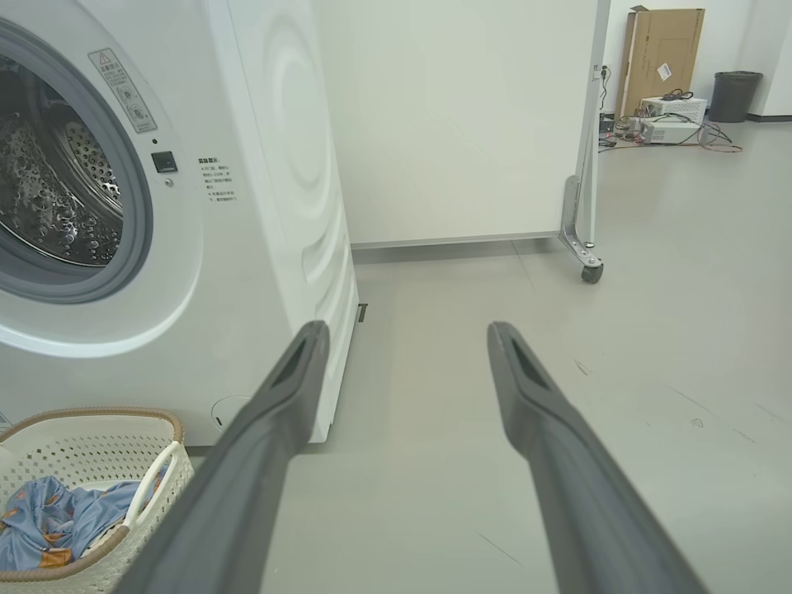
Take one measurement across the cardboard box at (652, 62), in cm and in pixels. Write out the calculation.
Actual size ≈ 45.4 cm
Edge pixels: (622, 58), (693, 68)
Apparent size = sqrt((693 - 622)^2 + (68 - 58)^2) = 72 px
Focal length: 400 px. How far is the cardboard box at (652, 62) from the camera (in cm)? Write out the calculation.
Depth = focal length * actual size / apparent size = 400 * 45.4 / 72 = 252.2 cm
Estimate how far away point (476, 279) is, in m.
1.107
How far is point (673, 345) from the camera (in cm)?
79.6
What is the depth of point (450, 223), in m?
1.118
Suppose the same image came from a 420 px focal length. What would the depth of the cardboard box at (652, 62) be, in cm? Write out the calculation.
Depth = focal length * actual size / apparent size = 420 * 45.4 / 72 = 264.8 cm
